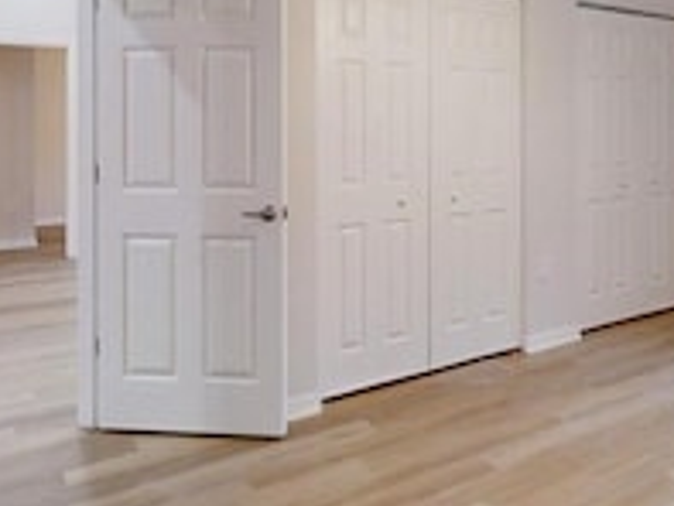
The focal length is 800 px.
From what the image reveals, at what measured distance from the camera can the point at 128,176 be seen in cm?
359

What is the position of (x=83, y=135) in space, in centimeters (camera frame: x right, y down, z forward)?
(-95, -51, 362)

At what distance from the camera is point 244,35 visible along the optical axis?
3.36 metres

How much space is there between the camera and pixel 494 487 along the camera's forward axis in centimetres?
290

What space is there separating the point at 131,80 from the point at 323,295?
1.21m

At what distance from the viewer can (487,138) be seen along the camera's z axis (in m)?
4.13

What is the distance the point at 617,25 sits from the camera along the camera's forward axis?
4469 millimetres

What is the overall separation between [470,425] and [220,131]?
1577 millimetres

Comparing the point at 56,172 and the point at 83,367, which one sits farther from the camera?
the point at 56,172

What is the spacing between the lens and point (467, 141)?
4.07 metres

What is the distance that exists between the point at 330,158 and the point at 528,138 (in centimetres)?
116

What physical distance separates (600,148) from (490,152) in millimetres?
841

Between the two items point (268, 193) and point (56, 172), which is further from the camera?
point (56, 172)

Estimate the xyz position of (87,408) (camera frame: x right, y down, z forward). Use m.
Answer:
(-0.92, 0.58, 3.82)

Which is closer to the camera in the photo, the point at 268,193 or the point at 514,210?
the point at 268,193

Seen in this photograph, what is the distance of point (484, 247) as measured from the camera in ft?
13.8

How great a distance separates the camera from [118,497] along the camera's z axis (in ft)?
10.4

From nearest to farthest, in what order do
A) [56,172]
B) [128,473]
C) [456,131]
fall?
1. [128,473]
2. [456,131]
3. [56,172]

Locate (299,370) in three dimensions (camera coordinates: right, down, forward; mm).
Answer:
(-96, 475, 3736)

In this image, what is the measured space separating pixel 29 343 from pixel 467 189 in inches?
105

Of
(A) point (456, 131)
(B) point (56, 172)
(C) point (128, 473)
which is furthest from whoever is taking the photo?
(B) point (56, 172)

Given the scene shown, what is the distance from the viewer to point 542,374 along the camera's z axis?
3984 millimetres

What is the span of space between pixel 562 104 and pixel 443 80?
81 centimetres
